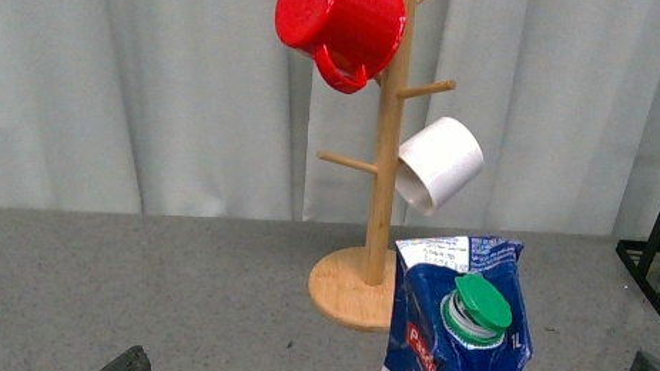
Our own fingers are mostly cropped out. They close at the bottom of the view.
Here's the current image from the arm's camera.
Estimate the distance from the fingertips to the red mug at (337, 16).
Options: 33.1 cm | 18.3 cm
33.1 cm

